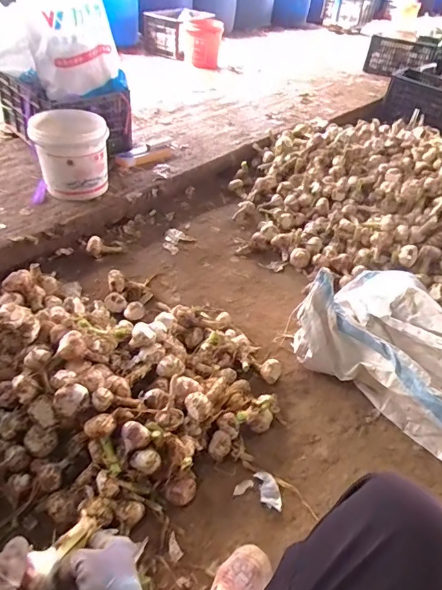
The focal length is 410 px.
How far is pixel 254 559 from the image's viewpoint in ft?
2.15

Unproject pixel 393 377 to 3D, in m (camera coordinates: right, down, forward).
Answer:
(0.355, 0.169, 0.845)

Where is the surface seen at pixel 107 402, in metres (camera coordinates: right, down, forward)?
(-0.208, 0.197, 0.754)

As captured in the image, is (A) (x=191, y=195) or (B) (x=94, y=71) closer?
(B) (x=94, y=71)

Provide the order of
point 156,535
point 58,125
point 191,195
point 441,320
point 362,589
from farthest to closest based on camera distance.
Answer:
1. point 191,195
2. point 58,125
3. point 441,320
4. point 156,535
5. point 362,589

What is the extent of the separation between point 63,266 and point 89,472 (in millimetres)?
641

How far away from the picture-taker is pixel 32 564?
1.362 feet

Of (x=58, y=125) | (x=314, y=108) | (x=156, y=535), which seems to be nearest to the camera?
(x=156, y=535)

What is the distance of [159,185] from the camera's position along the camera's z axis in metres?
1.40

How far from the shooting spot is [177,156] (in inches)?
61.54

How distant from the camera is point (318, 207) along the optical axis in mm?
1443

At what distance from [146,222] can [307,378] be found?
0.74 meters

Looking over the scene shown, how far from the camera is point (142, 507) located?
0.71m

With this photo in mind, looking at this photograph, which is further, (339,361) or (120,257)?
(120,257)

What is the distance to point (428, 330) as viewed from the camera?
3.065 ft

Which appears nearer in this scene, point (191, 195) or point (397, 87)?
point (191, 195)

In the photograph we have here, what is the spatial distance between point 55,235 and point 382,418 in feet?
3.26

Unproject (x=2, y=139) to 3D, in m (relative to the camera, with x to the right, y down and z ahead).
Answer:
(-0.880, -0.625, 1.652)

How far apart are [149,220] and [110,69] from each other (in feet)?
1.67

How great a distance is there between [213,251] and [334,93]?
5.250 feet

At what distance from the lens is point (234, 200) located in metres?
1.49

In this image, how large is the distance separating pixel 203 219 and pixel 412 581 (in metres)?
1.22

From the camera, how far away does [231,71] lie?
2578mm
